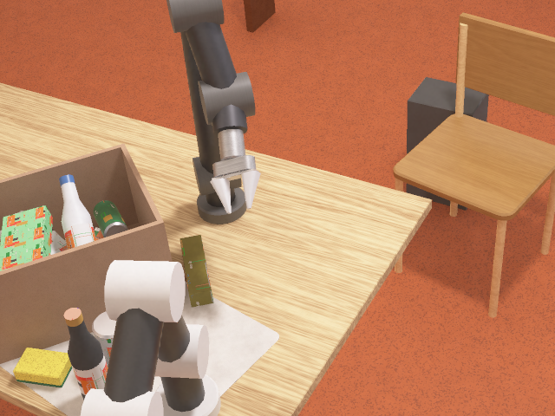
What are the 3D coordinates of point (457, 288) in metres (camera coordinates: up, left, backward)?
(-0.283, -0.634, -3.152)

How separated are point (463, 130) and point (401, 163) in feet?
0.927

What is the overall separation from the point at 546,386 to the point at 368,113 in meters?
1.636

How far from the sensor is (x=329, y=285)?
6.176ft

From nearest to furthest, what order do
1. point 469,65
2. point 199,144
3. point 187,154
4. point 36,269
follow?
point 36,269
point 199,144
point 187,154
point 469,65

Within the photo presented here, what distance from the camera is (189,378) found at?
1.567m

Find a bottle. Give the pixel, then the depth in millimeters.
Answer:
(85, 354), 1585 millimeters

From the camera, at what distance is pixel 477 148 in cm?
300.6

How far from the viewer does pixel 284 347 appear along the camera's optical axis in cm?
176.0

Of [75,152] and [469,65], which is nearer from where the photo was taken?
[75,152]

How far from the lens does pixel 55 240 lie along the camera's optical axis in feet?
6.167

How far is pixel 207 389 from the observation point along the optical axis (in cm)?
164.9

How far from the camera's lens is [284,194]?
2130mm

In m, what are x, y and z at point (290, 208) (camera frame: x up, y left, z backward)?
(-0.001, -0.031, -2.088)

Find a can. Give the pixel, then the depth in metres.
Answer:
(108,218), 1.891 metres

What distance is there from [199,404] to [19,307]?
0.404 m

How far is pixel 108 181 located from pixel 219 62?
44.8 centimetres

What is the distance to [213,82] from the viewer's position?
5.625 ft

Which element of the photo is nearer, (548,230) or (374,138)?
(548,230)
